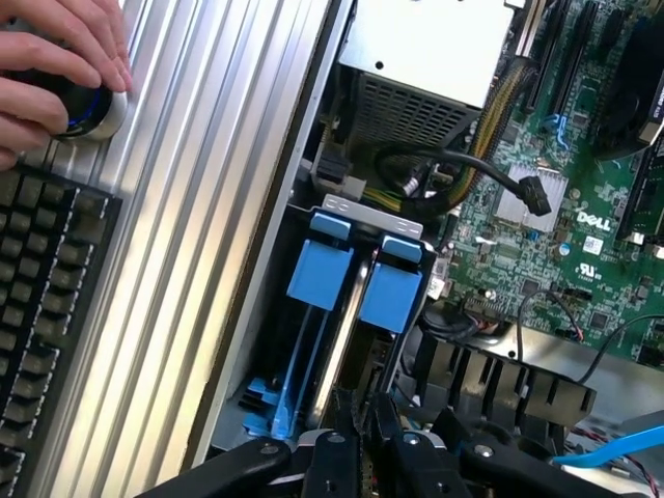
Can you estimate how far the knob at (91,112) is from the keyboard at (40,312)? 15.7 cm
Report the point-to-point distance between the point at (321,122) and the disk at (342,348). 10.4 cm
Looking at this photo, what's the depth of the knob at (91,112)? 30.5 cm
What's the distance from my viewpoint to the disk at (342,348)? 18.2 cm
